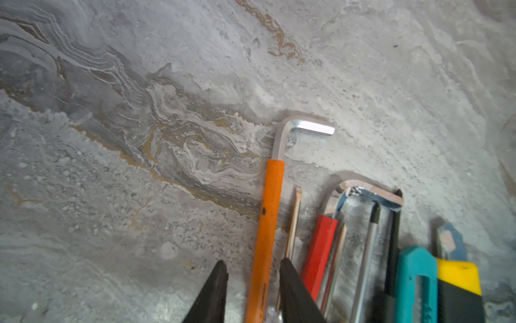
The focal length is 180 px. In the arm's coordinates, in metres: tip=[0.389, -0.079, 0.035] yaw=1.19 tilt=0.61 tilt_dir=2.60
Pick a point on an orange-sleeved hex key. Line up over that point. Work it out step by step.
Orange-sleeved hex key: pixel (268, 223)
Where the gripper would land: (246, 256)
Gap right in the image ~ 0.013 m
Gap up in the image ~ 0.020 m
Image right, in the arm's axes = (cos(yaw), sin(yaw)) = (cos(1.19), sin(1.19)) = (0.372, 0.928)
Image up, in the arm's axes = (-sin(yaw), cos(yaw)) = (-0.928, 0.372)
Move = gap right * image right + gap up * image up = 0.013 * (0.372, 0.928) + 0.020 * (-0.928, 0.372) = (-0.014, 0.020) m
New position = tip + move = (0.389, -0.079) + (-0.014, 0.020) = (0.375, -0.059) m
Length of the move = sqrt((-0.014)**2 + 0.020**2) = 0.024 m
Lined up before moving (within 0.02 m)? 0.024 >= 0.02, so no
